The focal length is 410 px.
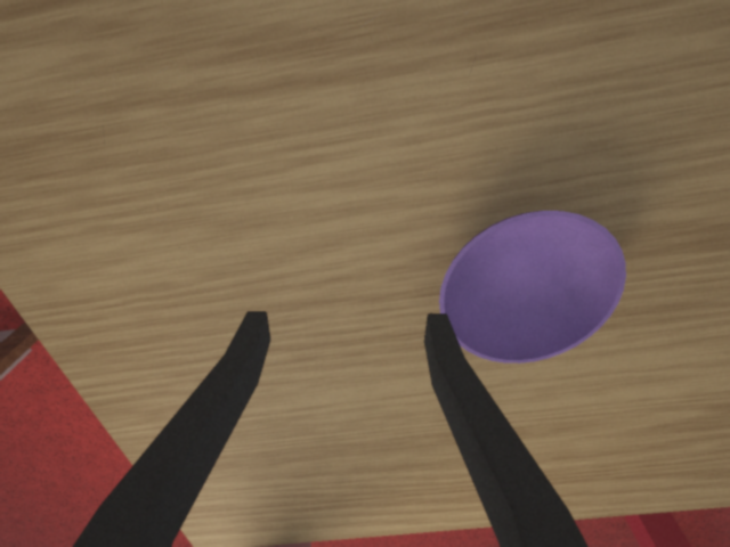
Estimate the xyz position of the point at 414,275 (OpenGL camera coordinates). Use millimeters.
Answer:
(35, -1, -288)

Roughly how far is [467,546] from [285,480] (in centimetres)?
213.3

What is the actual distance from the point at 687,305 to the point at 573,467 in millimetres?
195

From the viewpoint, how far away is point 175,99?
0.230m

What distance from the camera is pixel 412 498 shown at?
0.427 metres

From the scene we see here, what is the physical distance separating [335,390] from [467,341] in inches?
4.89

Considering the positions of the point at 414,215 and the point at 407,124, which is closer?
the point at 407,124

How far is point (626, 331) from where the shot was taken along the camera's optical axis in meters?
0.312

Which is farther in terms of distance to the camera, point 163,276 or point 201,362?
point 201,362

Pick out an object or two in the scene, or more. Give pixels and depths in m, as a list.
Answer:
- bowl [533,286]: 0.287 m

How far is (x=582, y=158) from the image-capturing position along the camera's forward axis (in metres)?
0.245

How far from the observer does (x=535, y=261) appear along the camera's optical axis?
277 mm

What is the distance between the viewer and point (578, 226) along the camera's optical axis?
248 millimetres

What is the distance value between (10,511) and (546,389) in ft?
8.702

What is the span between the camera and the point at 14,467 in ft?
5.830

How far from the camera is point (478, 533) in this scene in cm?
202.2

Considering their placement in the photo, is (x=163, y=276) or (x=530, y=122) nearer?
(x=530, y=122)

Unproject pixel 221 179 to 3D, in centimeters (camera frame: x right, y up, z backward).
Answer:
(-8.9, 5.8, -25.4)
